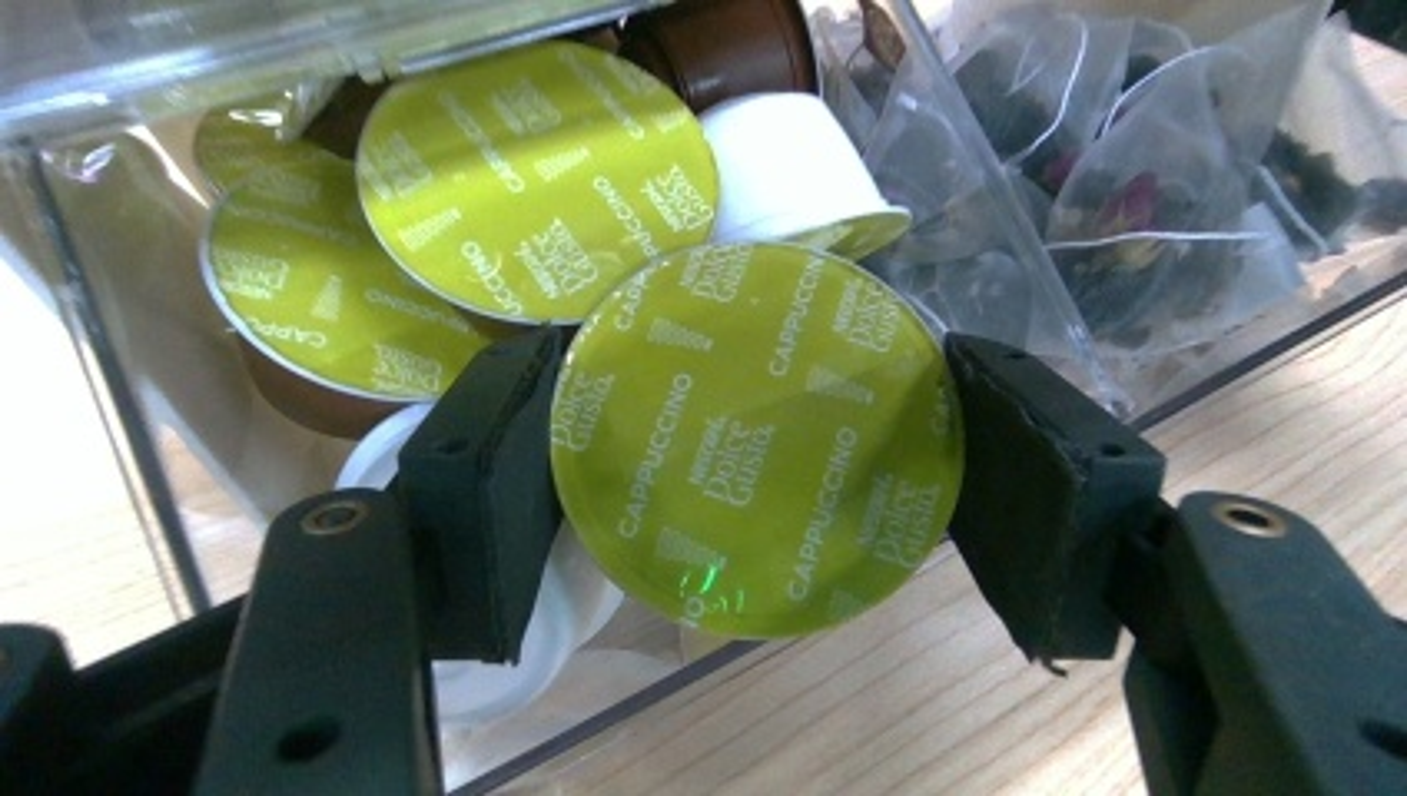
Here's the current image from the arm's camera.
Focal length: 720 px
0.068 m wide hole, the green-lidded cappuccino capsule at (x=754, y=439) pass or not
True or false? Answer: True
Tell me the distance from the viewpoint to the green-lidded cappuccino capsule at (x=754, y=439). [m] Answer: 0.084 m
